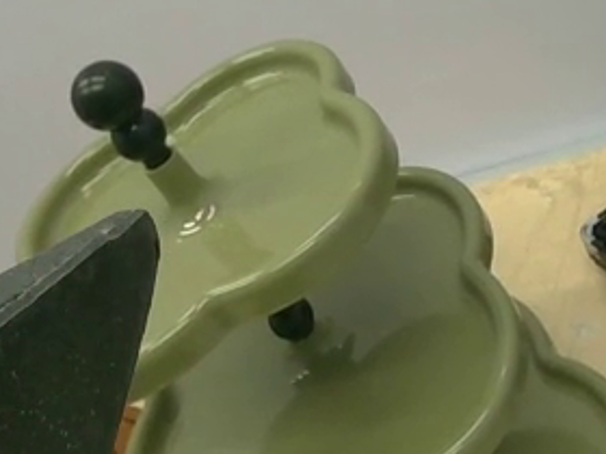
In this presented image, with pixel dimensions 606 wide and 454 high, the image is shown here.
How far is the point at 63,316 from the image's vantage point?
0.379 ft

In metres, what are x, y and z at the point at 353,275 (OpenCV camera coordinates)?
(0.028, 0.026, 0.469)

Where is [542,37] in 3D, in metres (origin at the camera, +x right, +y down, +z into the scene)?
(0.189, -0.149, 0.648)

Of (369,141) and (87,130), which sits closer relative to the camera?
(369,141)

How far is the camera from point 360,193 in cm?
32.6

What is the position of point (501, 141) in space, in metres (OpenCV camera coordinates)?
(0.171, -0.074, 0.721)

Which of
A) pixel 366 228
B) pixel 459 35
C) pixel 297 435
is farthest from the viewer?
pixel 459 35

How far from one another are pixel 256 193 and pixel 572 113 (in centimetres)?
40.8

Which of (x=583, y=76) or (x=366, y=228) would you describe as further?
(x=583, y=76)

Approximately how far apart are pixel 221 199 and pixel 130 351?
0.794 feet

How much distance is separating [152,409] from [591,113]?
428 millimetres

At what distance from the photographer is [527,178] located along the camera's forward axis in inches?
27.14

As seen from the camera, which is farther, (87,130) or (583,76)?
(87,130)

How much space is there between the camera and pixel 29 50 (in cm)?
73.8

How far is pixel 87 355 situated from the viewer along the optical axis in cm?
12.5

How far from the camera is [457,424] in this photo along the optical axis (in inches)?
14.74

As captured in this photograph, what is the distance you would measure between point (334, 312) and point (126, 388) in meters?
0.315

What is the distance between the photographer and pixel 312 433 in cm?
41.8

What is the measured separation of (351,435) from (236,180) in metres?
0.129

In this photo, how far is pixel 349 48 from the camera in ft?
2.246

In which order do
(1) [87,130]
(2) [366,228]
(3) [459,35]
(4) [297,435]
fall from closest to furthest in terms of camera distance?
1. (2) [366,228]
2. (4) [297,435]
3. (3) [459,35]
4. (1) [87,130]

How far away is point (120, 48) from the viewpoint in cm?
72.0

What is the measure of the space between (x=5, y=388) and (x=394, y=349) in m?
0.337
